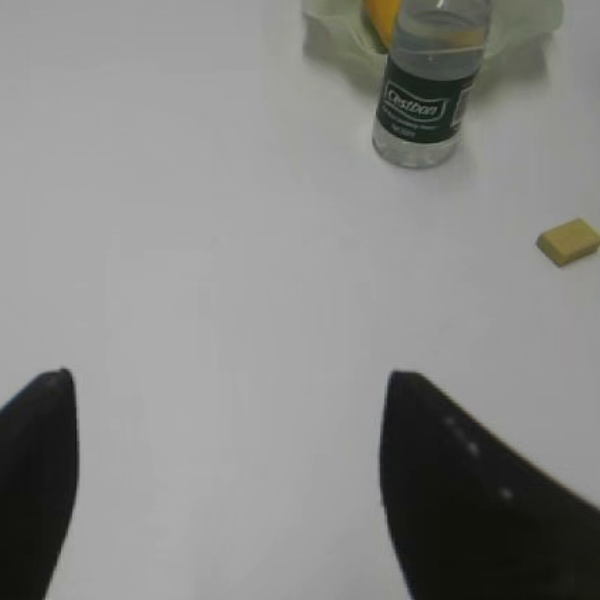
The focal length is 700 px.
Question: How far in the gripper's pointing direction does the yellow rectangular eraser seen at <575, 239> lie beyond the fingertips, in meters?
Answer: Around 0.304 m.

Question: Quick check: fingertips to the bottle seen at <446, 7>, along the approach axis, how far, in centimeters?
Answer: Around 33.4 cm.

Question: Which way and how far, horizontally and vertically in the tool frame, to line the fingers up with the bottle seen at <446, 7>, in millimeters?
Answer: Right by 134 mm / up by 48 mm.

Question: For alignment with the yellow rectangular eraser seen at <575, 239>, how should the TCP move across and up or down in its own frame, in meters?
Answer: Right by 0.220 m / down by 0.086 m.

